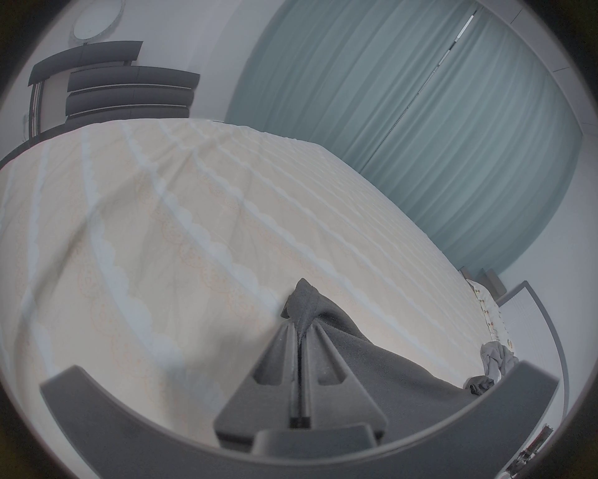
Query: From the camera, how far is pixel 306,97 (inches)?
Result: 44.9 inches
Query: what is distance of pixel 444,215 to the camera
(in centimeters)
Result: 99.9 centimeters
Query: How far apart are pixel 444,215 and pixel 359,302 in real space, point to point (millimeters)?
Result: 1384 millimeters
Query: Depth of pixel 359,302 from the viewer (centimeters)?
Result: 17.4 centimeters
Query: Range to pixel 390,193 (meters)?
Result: 1.145 meters
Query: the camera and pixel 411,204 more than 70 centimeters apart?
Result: yes
